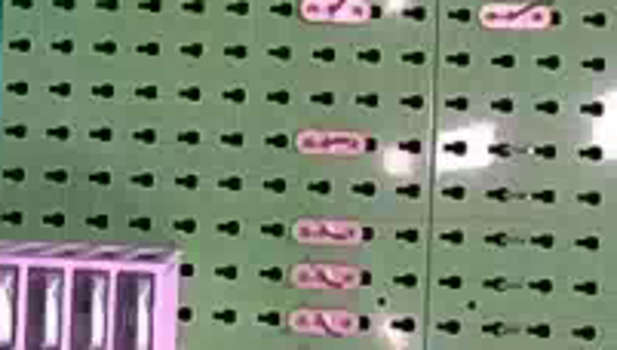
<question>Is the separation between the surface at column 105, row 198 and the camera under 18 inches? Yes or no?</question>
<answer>no</answer>
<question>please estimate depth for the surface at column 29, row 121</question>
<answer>From the lens, the surface at column 29, row 121 is about 28.2 inches away.</answer>
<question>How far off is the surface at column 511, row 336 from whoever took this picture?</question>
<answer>The distance from the camera to the surface at column 511, row 336 is 30.3 inches.</answer>
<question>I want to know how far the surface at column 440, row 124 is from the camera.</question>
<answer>The image puts the surface at column 440, row 124 at a depth of 30.1 inches.</answer>
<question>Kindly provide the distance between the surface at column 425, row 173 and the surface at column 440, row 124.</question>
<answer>The segment joining the surface at column 425, row 173 and the surface at column 440, row 124 has a length of 2.2 inches.</answer>
